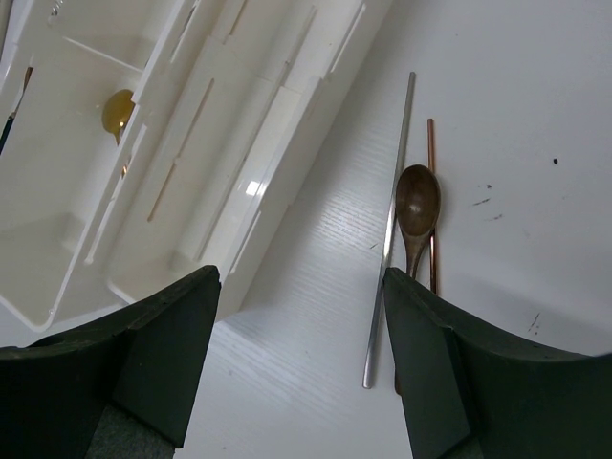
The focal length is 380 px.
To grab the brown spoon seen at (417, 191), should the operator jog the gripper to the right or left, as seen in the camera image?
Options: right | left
right
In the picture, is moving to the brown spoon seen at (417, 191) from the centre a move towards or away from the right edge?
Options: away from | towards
towards
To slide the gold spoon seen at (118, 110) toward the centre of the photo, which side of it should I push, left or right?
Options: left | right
left
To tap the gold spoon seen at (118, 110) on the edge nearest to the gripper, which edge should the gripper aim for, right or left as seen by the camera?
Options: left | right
right
